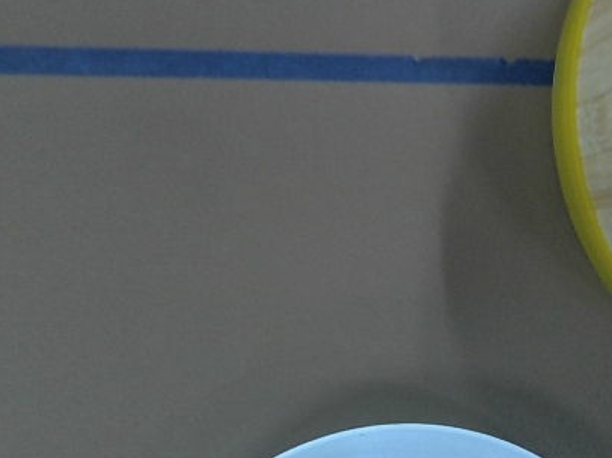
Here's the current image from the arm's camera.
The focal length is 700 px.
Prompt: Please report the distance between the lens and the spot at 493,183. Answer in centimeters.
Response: Looks like 24.7 cm.

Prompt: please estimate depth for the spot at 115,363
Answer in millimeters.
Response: About 237 mm from the camera.

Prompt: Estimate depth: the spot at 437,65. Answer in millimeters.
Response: The camera is 247 mm from the spot at 437,65.

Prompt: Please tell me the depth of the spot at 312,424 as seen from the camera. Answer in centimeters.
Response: Approximately 24.0 cm.

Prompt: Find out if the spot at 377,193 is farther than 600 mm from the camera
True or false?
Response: False.

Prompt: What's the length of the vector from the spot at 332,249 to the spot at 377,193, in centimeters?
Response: Best guess: 2.5 cm.

